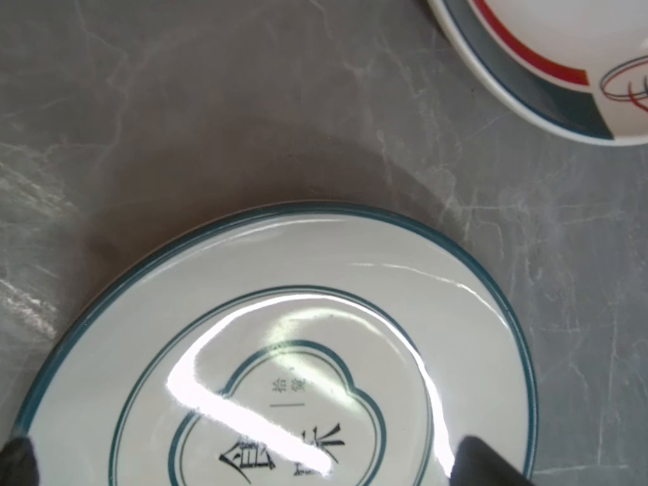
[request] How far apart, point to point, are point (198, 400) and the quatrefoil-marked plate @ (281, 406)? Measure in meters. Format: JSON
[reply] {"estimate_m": 0.034}
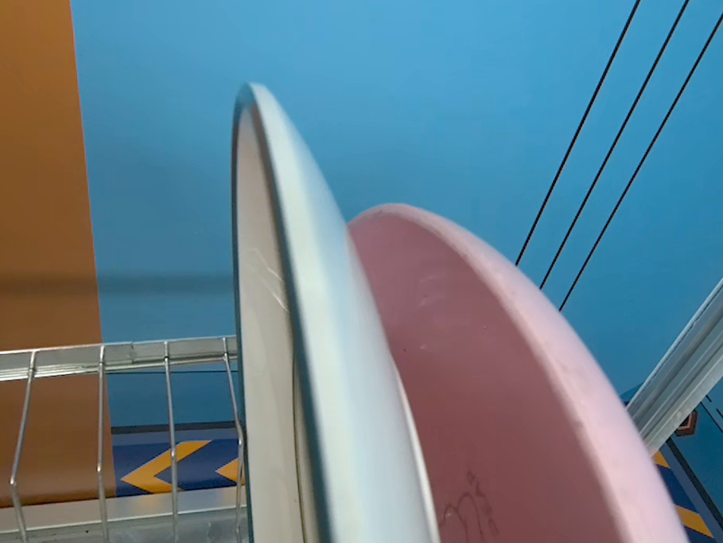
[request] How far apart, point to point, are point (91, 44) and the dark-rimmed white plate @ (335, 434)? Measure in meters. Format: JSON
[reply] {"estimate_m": 0.298}
